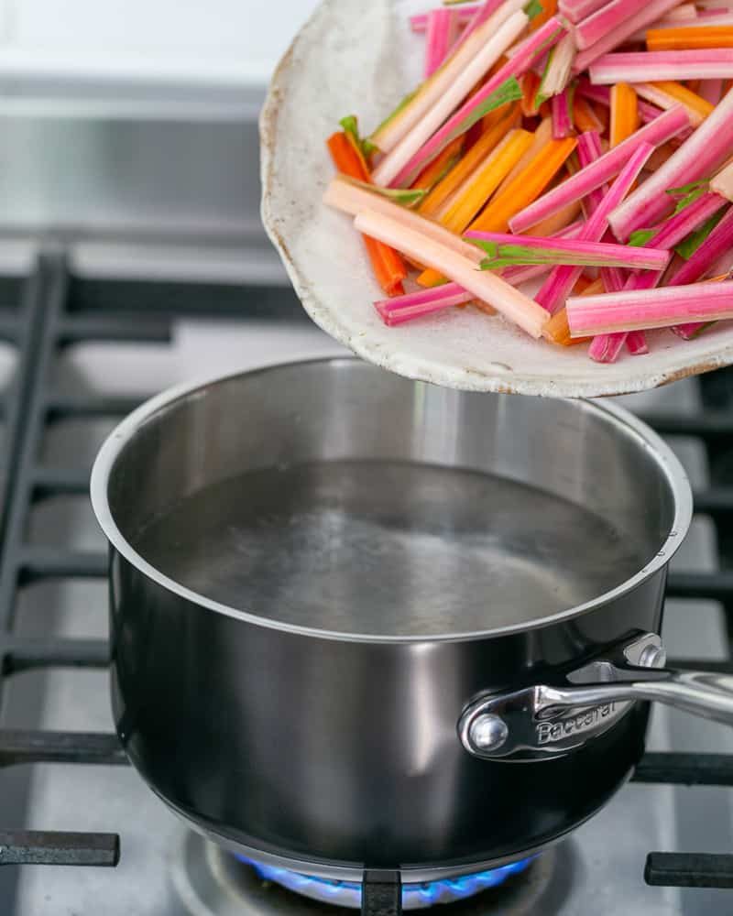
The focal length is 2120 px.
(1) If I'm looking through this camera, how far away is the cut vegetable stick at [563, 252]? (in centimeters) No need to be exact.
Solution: It's 72 centimeters away.
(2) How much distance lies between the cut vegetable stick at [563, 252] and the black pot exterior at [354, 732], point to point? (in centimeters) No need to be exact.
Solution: 19 centimeters
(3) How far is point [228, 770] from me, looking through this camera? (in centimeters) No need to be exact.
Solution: Looks like 66 centimeters.
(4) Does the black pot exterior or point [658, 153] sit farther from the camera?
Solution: Point [658, 153] is farther.
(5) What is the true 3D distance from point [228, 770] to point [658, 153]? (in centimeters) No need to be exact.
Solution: About 27 centimeters.
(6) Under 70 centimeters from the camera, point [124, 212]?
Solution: nope
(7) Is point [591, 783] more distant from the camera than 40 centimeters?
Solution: yep
